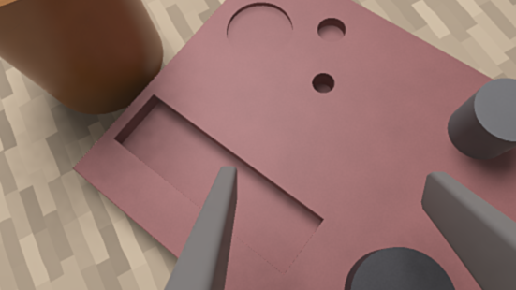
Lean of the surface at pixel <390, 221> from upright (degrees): 90°
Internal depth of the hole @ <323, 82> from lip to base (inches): 0.5 in
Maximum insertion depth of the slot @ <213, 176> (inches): 0.4 in
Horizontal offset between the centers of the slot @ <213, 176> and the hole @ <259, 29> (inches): 3.5 in
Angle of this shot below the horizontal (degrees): 71°
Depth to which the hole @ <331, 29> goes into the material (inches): 0.3 in
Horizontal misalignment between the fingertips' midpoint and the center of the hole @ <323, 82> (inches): 2.6 in
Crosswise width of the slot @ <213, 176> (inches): 1.3 in
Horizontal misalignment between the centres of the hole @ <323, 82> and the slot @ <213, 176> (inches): 3.0 in
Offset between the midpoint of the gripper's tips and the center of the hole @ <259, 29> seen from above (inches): 4.1 in
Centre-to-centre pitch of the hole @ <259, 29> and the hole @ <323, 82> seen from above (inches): 1.9 in
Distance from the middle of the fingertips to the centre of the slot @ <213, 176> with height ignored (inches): 2.1 in
